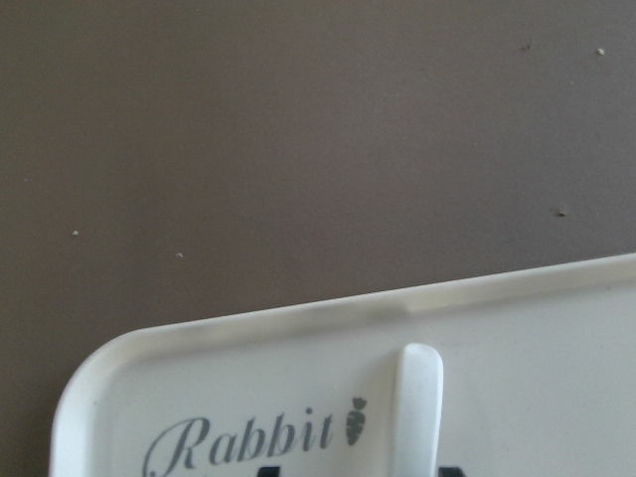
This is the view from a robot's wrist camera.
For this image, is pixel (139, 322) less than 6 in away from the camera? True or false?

false

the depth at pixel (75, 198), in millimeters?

roughly 223 mm

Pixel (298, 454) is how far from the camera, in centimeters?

roughly 17.3 cm

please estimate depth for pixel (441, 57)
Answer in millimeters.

roughly 241 mm

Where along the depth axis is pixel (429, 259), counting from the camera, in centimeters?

roughly 20.1 cm

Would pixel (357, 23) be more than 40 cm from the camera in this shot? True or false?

false

